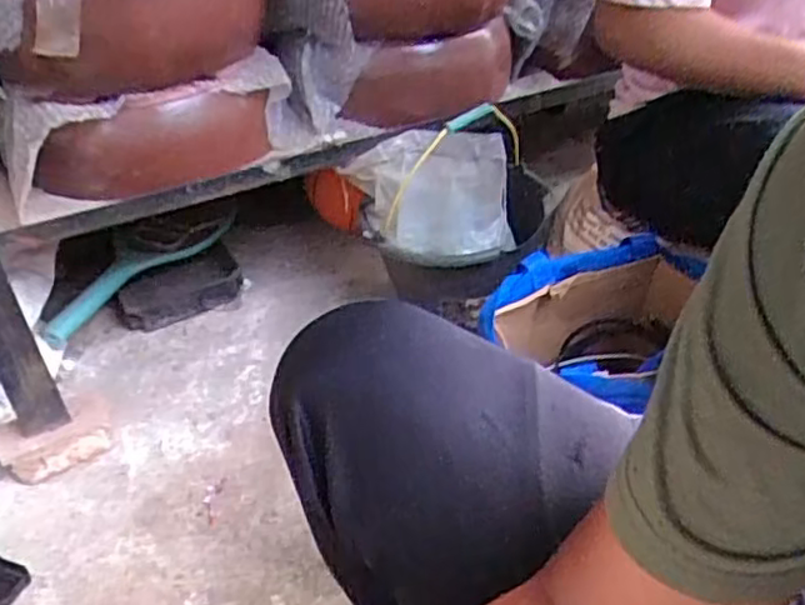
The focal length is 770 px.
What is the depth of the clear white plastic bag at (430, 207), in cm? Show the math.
Opposite edges: (339, 171), (506, 171)
Physical size: about 22.2 cm
Apparent size = 506 - 339 = 167 px
Depth = focal length * physical size / apparent size = 770 * 22.2 / 167 = 102.4 cm
